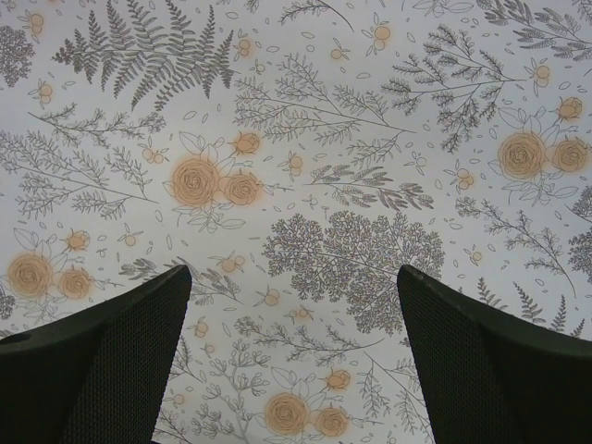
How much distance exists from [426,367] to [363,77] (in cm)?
25.6

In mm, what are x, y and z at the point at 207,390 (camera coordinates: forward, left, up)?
(323, 79, -147)

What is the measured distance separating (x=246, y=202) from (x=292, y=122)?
0.258ft

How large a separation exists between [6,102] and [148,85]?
127 mm

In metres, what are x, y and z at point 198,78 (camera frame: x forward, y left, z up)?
(0.310, 0.084, 0.127)

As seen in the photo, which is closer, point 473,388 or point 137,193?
point 473,388

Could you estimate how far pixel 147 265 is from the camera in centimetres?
31.8

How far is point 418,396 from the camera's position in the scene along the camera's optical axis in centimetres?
31.8

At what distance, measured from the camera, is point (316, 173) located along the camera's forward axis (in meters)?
0.311

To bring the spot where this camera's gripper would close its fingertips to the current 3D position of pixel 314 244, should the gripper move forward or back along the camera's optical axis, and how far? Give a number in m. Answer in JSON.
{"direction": "forward", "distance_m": 0.165}

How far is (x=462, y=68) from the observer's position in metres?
0.304

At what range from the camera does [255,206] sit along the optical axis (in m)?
0.314

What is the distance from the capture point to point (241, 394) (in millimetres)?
322

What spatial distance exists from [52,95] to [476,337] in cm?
37.0

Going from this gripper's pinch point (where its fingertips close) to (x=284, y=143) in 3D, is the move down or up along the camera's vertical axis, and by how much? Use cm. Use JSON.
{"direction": "up", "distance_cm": 8.9}

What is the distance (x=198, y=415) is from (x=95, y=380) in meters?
0.283

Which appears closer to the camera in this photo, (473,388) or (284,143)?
(473,388)

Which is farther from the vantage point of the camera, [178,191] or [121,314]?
[178,191]

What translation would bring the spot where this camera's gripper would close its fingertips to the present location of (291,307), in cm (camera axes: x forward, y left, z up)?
(16.8, 0.3, -5.2)

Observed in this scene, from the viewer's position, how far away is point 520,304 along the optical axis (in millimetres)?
311

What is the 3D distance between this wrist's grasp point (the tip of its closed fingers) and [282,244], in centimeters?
16.6

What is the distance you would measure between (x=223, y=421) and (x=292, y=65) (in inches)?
12.53

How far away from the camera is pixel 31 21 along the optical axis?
0.311m

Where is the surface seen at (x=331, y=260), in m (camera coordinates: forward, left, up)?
(0.314, -0.030, -0.030)

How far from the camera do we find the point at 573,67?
0.987 feet
